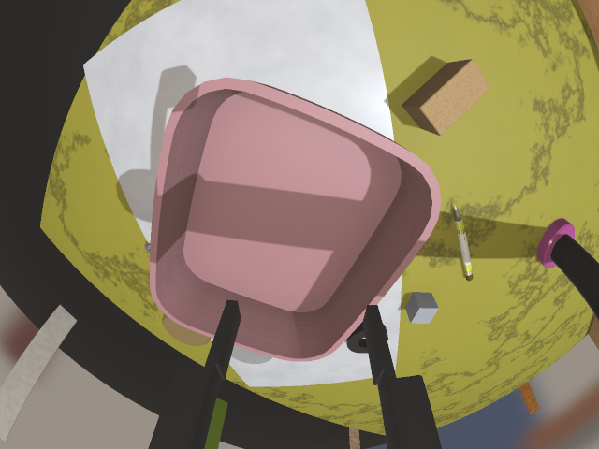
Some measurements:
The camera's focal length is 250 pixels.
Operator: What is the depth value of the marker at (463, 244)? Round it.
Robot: about 28cm
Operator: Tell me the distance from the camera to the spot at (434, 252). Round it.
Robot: about 30cm
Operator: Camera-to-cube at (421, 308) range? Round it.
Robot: about 30cm
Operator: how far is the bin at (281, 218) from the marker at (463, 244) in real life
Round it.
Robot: about 23cm
